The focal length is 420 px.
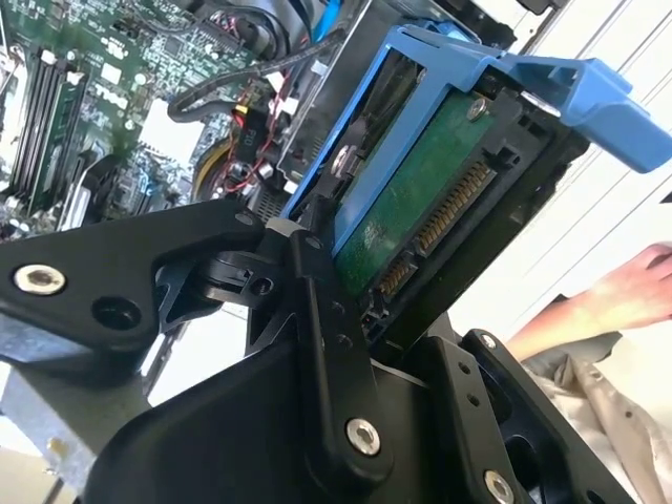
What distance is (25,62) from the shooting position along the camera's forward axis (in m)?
0.335

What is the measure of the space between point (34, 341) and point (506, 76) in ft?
0.344

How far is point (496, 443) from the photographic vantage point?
0.081 metres

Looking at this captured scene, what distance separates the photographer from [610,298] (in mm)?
576

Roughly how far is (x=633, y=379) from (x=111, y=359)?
1082 mm

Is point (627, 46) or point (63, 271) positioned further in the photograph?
point (627, 46)

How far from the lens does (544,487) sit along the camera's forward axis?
90mm

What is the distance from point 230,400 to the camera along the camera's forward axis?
0.222 ft

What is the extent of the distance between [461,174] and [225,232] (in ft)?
0.186

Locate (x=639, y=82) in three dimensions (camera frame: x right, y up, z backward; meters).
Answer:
(0.265, 0.145, -0.356)

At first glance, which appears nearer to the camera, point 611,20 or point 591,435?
point 611,20

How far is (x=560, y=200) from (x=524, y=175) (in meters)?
0.380

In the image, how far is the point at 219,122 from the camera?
1.175 ft

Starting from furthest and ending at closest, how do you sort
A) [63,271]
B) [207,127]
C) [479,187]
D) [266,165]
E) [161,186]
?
[161,186]
[207,127]
[266,165]
[479,187]
[63,271]

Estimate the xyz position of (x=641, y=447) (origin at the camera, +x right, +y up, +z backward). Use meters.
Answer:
(0.531, -0.342, -0.713)

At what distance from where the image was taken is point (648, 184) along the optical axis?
40.7 centimetres

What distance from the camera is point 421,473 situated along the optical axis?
0.075 meters

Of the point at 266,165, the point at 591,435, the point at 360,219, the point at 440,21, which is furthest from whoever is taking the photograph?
the point at 591,435

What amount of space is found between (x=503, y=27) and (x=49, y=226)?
423 mm

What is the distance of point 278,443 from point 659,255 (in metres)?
0.641

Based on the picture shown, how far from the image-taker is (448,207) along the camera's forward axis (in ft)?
0.320

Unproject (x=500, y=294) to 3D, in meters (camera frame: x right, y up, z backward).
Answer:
(0.192, -0.051, -0.480)
